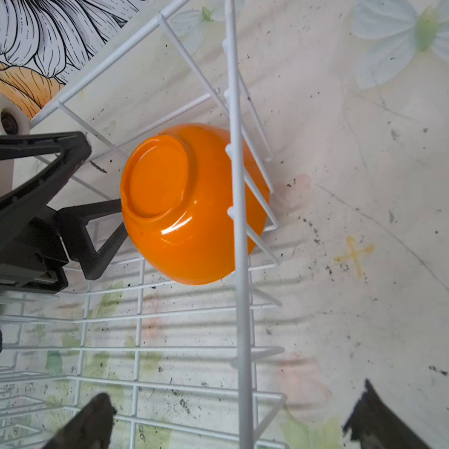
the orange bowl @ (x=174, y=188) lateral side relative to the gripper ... left
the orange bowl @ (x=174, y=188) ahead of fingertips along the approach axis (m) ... 0.108
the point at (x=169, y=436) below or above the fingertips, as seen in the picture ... below
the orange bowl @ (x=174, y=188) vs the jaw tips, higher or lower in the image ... higher
